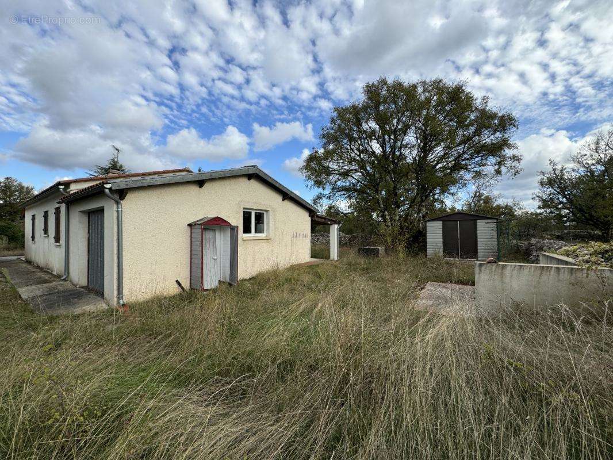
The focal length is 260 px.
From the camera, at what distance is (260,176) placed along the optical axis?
9.19 meters

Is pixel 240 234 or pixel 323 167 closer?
pixel 240 234

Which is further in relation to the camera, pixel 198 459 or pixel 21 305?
pixel 21 305

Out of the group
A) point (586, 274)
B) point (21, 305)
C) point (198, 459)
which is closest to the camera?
point (198, 459)

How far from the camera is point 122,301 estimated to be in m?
5.66

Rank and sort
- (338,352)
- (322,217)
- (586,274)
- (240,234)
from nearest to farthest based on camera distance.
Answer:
(338,352)
(586,274)
(240,234)
(322,217)

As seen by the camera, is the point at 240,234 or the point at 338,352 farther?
the point at 240,234

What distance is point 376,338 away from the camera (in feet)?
9.06

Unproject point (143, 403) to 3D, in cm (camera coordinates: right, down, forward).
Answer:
(-125, 133, 197)

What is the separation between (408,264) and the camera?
35.9ft

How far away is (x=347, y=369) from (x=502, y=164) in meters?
18.2

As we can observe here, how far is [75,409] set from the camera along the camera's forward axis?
180cm

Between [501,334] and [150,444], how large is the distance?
339 cm

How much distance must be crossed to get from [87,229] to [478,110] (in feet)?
64.5

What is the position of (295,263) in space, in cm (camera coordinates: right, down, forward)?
(-47, 145, 1124)

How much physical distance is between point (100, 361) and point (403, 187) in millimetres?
16182

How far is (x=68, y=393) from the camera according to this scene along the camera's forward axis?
1.95m

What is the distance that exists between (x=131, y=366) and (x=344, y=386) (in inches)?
83.2

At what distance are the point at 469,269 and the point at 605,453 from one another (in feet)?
30.3

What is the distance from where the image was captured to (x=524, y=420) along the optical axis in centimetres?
181

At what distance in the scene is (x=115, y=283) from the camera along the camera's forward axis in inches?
223

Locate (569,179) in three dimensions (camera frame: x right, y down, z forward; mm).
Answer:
(15972, -3096, 15625)

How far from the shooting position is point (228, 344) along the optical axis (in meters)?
3.16
